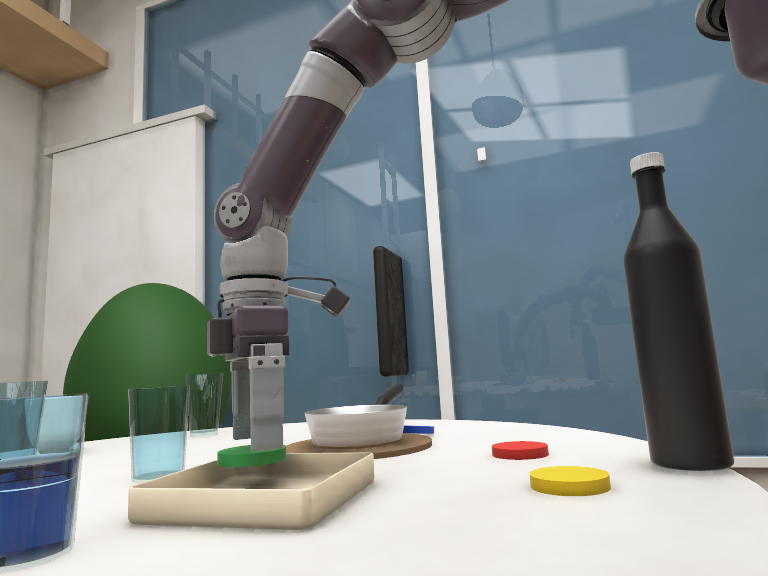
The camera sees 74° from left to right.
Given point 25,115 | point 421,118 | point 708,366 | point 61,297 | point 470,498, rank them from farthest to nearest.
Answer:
point 25,115 → point 61,297 → point 421,118 → point 708,366 → point 470,498

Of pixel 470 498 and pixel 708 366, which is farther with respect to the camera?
pixel 708 366

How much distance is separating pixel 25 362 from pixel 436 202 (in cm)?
234.6

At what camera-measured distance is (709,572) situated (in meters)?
0.268

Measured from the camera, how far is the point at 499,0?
0.497 meters

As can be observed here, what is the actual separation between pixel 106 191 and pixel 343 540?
2673 mm

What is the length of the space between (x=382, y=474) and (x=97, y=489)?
0.326 metres

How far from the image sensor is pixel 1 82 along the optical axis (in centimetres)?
273.8

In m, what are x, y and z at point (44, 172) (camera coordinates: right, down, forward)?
(-1.920, -0.653, 2.866)

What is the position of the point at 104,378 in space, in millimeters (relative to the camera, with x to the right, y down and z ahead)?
(-899, 291, 1630)

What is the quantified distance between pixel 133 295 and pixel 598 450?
1.626 m

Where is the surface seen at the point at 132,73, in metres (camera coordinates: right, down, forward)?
(-1.354, -1.155, 2.729)

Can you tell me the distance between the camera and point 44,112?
2.935 metres

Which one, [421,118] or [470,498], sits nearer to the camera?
[470,498]

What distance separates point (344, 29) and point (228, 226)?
0.226 m

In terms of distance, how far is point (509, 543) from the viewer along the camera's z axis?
329 mm

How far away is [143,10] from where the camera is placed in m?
2.707

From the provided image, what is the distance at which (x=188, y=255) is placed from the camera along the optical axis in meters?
2.318

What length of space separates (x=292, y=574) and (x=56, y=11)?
3.783 metres

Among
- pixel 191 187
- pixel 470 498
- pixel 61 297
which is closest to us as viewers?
pixel 470 498

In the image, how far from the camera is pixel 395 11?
47.9 centimetres

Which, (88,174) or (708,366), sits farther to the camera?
(88,174)

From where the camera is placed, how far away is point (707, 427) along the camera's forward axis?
1.638ft
